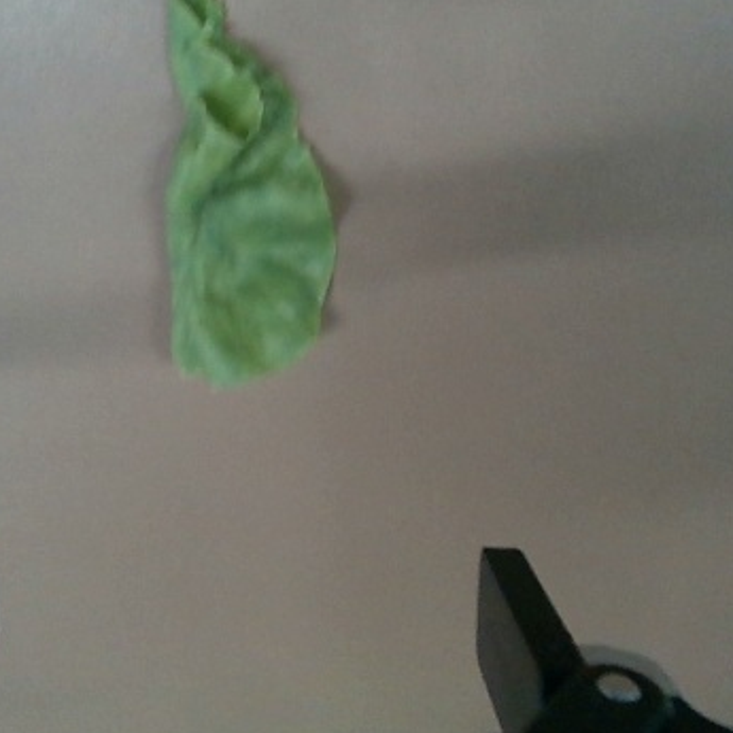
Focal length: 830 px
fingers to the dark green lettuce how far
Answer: approximately 17.5 centimetres
